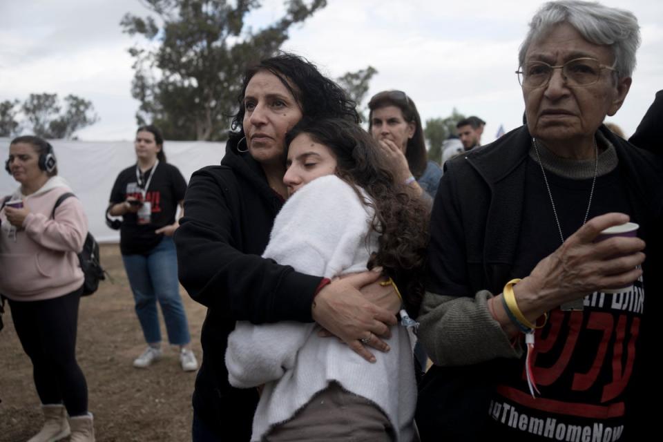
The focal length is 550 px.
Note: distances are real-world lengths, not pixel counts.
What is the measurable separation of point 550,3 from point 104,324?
702 cm

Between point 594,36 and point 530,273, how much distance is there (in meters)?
0.69

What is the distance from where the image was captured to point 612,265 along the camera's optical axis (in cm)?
134

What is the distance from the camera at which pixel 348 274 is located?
166 centimetres

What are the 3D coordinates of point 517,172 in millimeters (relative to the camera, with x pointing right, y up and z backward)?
(578, 151, -1706)

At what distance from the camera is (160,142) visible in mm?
5672

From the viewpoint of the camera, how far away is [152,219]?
17.5 ft

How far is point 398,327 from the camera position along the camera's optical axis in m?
1.70

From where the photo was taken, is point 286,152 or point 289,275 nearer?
point 289,275

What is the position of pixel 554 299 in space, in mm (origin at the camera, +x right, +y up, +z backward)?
(575, -202, -1413)

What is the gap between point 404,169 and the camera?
3.18 metres

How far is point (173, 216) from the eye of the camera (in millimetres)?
5508

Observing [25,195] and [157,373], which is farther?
[157,373]

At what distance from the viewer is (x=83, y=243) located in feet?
12.4

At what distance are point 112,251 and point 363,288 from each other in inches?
522

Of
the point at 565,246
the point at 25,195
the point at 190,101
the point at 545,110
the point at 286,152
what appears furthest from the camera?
the point at 190,101

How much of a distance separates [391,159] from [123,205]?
3966 millimetres

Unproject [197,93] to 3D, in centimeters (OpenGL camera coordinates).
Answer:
(-656, 626, -2697)

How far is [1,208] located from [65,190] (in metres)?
0.43

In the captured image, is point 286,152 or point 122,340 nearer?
point 286,152

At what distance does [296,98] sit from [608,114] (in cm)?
108

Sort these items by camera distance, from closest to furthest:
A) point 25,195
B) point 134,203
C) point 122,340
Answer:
1. point 25,195
2. point 134,203
3. point 122,340

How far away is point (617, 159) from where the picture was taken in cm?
173
